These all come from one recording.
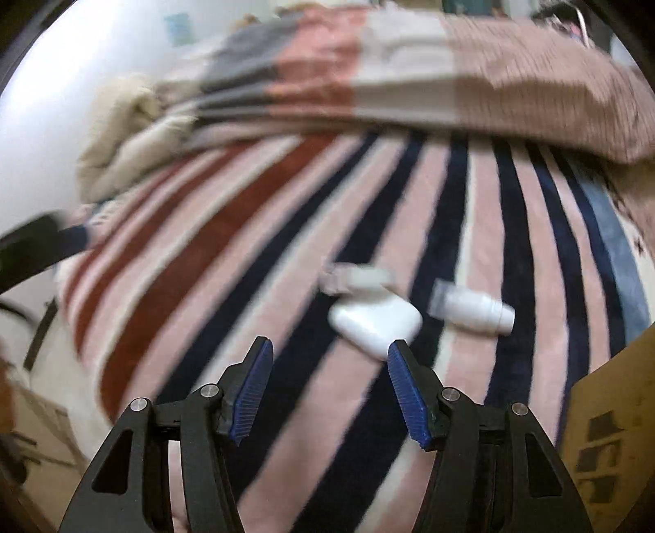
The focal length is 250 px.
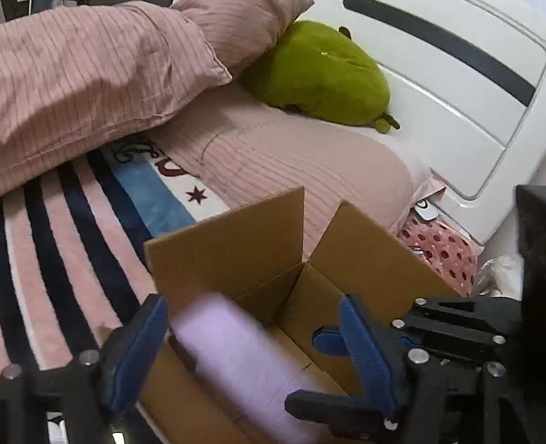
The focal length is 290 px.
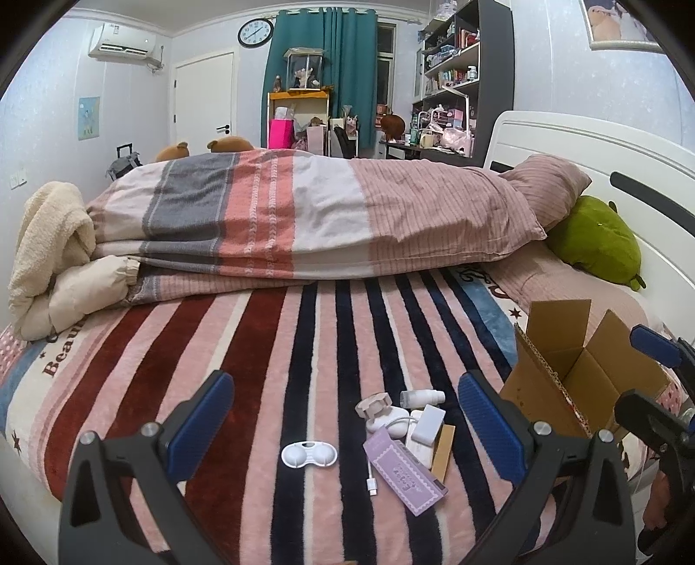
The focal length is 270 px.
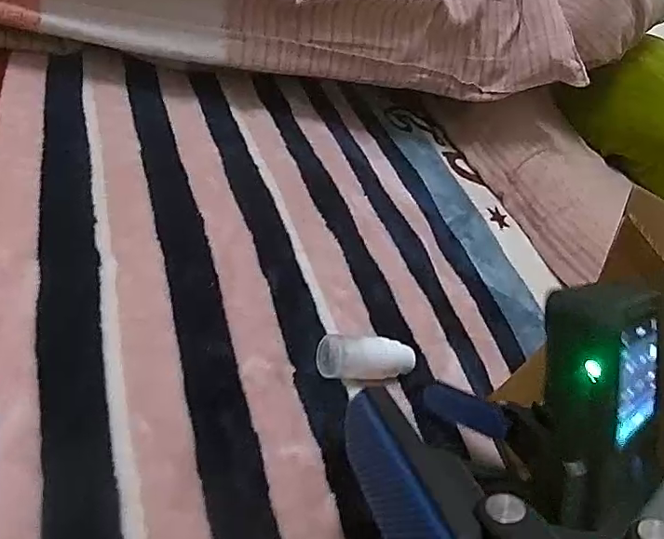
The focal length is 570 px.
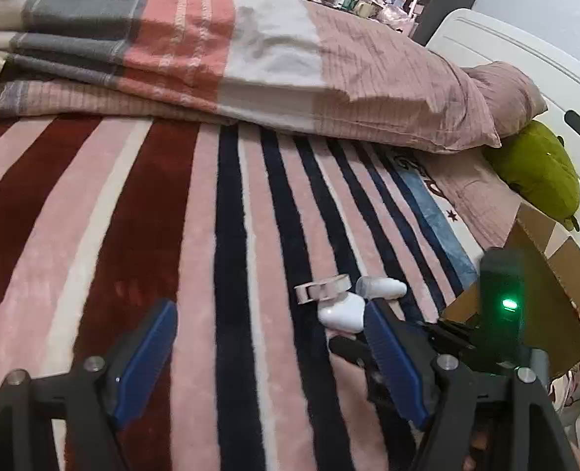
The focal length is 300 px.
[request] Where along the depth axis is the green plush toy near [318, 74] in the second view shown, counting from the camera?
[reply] About 20.9 inches.
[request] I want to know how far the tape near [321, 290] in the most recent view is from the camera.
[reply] It's about 10.8 inches away.
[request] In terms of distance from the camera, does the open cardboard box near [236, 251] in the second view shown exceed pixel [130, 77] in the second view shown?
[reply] no
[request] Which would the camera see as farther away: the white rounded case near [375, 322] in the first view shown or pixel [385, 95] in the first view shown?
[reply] My answer is pixel [385, 95] in the first view shown.
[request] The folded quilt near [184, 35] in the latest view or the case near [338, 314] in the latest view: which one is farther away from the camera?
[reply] It would be the folded quilt.
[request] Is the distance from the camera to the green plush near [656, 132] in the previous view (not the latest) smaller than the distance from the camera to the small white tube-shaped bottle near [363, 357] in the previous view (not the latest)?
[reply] no
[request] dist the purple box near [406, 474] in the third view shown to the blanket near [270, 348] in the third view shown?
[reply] About 11.1 inches apart.
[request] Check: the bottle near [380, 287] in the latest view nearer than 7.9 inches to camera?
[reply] no
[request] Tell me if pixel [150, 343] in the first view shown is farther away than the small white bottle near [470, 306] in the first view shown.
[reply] yes
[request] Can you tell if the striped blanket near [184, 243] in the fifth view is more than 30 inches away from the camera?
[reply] no
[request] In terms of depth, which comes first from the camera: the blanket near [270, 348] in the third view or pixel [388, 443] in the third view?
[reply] It's pixel [388, 443] in the third view.
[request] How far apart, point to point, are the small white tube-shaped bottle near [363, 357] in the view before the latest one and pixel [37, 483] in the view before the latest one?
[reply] They're about 7.4 inches apart.
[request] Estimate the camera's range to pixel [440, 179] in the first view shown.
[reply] Its depth is about 9.9 inches.
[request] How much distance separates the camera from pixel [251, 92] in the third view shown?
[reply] It's 85.7 inches away.
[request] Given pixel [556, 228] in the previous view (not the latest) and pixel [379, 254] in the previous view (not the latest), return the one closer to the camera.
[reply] Pixel [379, 254] in the previous view (not the latest) is in front.
